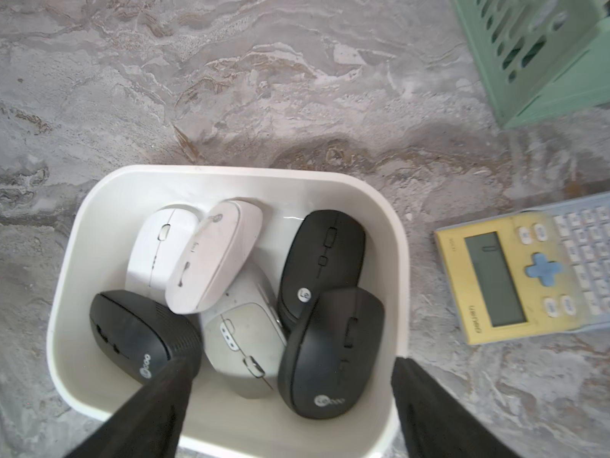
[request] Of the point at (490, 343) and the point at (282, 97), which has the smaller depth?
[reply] The point at (490, 343).
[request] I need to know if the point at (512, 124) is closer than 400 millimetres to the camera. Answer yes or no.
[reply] Yes.
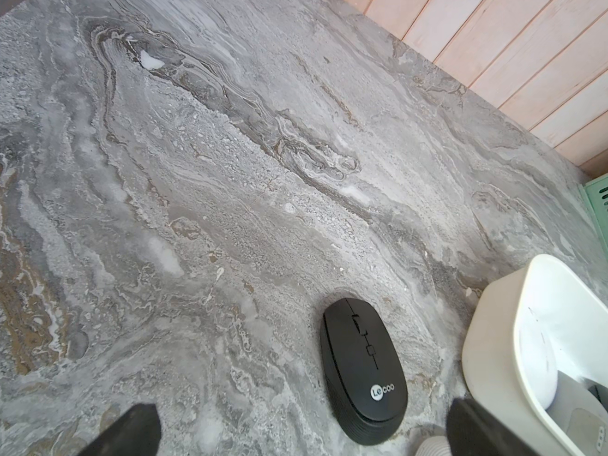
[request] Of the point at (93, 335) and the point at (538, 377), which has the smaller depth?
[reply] The point at (93, 335).
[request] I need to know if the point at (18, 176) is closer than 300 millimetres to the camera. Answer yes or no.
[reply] Yes.
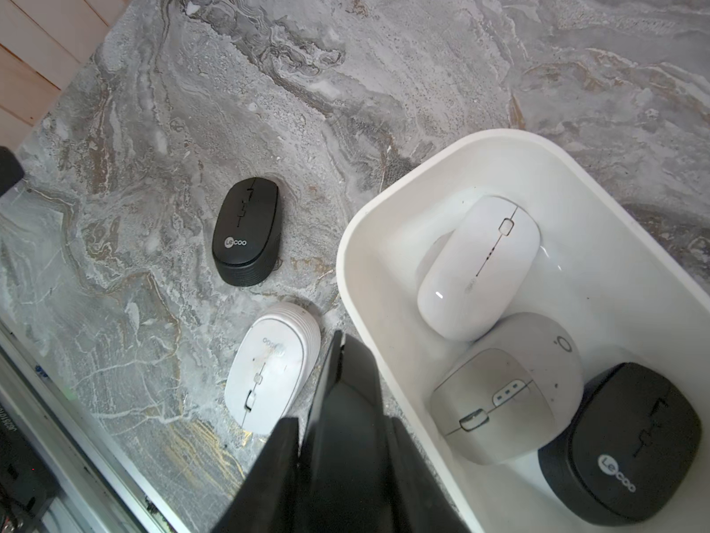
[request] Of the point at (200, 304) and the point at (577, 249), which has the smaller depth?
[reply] The point at (577, 249).
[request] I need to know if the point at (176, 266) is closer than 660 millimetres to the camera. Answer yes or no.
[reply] Yes.
